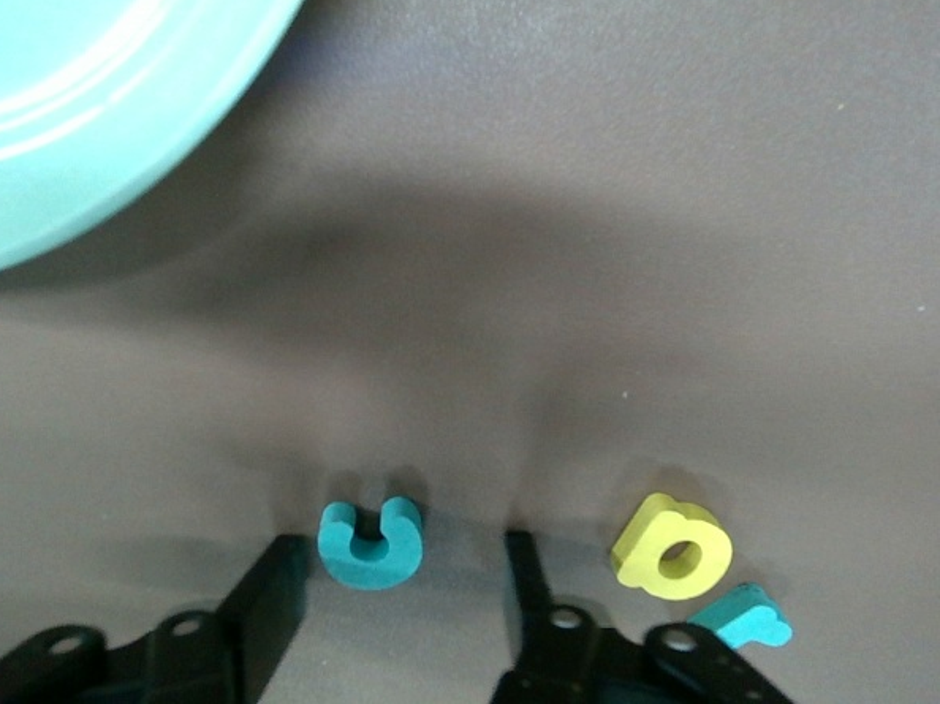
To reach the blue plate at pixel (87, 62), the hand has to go left.
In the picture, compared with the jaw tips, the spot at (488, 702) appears lower.
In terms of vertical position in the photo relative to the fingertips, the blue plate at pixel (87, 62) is further up.
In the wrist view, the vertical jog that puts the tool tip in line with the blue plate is 11.4 centimetres up.
